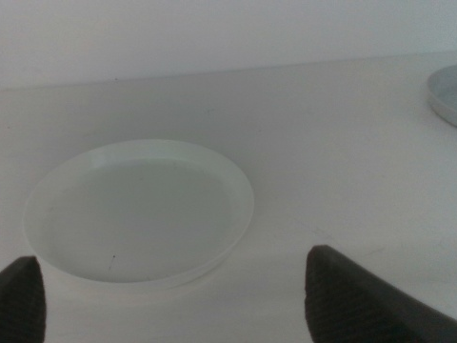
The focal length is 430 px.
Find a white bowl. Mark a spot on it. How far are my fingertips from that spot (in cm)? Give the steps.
Where the fingertips would meet: at (182, 277), depth ~ 11.9 cm
White bowl: at (137, 210), depth ~ 36.8 cm
Ahead = object depth - fingertip depth = 36.8 - 11.9 = 24.9 cm
Right of the fingertips ~ -3.1 cm
Down from the fingertips ~ 0.3 cm
Distance = sqrt(ahead**2 + right**2 + down**2) = sqrt(24.9**2 + (-3.1)**2 + 0.3**2) = 25.1 cm
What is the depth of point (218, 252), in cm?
31.4
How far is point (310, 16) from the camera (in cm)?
59.0
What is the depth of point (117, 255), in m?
0.324
